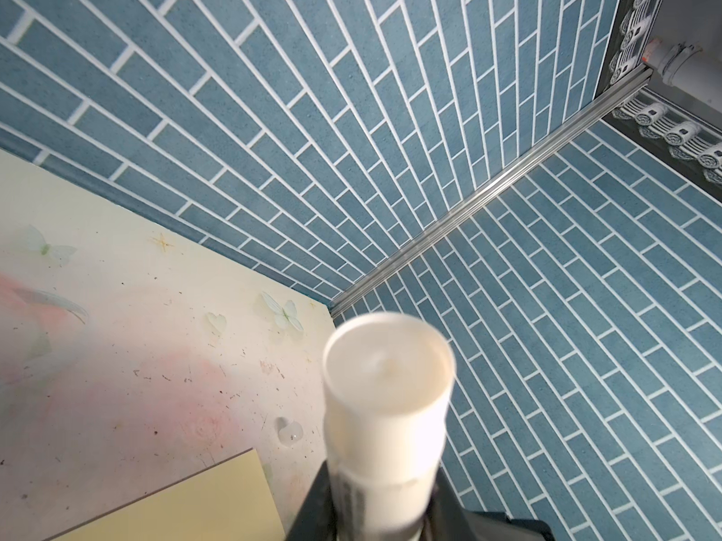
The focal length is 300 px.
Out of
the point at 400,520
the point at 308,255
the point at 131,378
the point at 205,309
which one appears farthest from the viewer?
the point at 308,255

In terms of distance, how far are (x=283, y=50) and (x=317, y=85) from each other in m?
0.060

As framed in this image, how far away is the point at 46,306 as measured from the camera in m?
0.298

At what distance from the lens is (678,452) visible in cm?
48.0

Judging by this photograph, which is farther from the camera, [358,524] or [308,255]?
[308,255]

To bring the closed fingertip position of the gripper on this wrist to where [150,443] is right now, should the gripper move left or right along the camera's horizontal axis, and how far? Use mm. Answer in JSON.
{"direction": "left", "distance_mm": 207}

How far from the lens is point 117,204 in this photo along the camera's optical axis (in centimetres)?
47.6

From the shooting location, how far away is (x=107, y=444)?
26.6 centimetres

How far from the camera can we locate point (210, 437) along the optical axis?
345 mm

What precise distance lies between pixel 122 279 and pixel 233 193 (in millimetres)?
214

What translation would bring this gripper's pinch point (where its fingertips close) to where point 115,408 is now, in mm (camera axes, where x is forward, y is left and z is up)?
(199, 234, -63)

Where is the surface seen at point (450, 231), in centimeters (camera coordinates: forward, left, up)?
(82.4, -24.5, 9.3)

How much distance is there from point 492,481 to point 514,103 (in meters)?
0.740

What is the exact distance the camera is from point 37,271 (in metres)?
0.311

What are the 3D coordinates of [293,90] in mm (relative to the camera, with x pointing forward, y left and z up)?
(460, 95, 237)

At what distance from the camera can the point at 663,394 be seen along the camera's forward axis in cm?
51.5

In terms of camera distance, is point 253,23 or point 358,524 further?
point 253,23

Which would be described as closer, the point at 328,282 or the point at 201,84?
the point at 201,84

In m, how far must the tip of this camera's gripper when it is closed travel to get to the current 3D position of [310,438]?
0.447

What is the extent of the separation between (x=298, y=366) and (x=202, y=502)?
28.3 cm

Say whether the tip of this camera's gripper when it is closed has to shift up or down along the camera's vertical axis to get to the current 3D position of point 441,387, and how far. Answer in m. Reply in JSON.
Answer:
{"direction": "up", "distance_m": 0.040}

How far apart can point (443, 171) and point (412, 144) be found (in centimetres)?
12.8

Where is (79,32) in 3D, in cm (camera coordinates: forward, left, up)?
(34.5, 28.3, 22.5)

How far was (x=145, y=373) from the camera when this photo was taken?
333mm

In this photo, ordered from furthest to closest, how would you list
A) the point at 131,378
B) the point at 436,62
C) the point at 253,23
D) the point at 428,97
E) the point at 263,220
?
the point at 263,220 → the point at 428,97 → the point at 436,62 → the point at 253,23 → the point at 131,378

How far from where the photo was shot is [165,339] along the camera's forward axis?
14.86 inches

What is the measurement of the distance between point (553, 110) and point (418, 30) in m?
0.433
